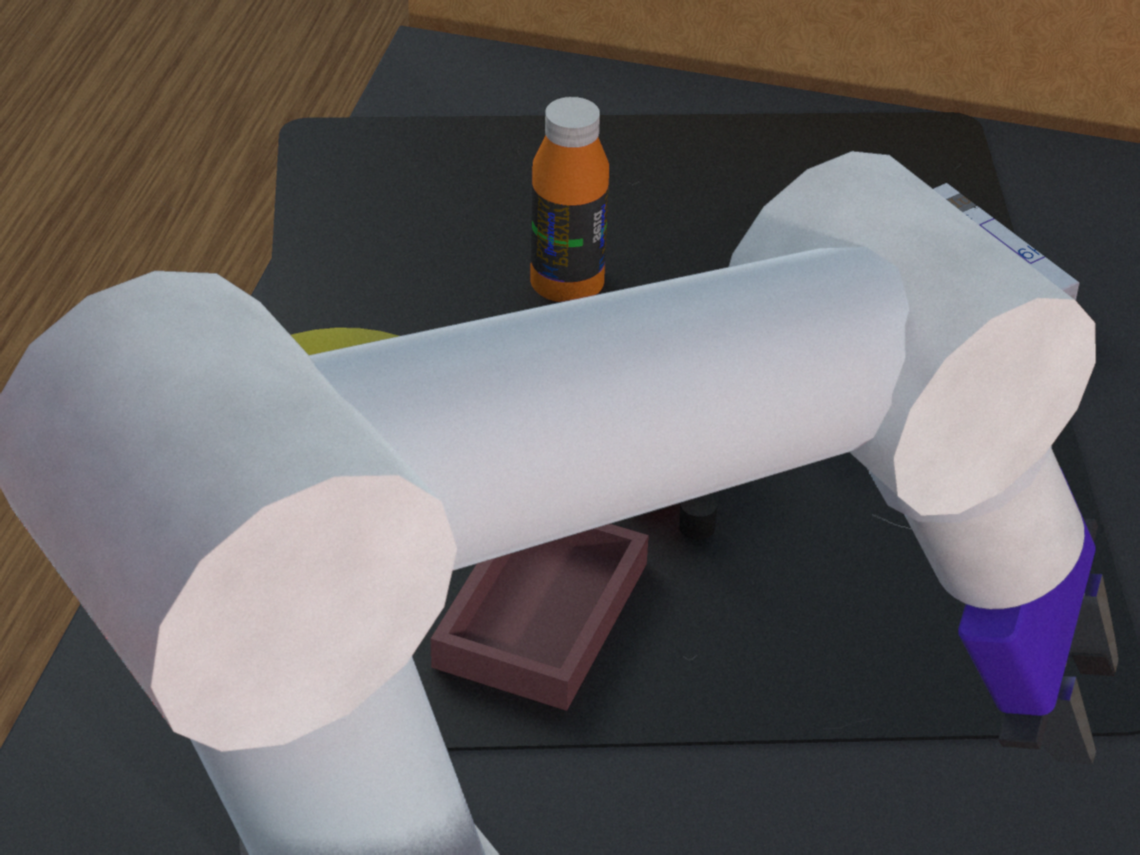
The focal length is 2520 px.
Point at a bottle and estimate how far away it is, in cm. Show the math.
Location: (569, 203)
Endpoints: (532, 198), (607, 200)
Size in pixels = √((607 - 532)² + (200 - 198)²) = 75 px
Actual size ≈ 4.2 cm
Distance from the camera = focal length · actual size / size in pixels = 2520 · 4.2 / 75 = 141.1 cm
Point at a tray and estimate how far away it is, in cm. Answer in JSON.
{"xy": [541, 614], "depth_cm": 126.6}
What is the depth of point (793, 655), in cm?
125.4
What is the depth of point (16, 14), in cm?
324.3
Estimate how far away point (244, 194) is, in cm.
296.8
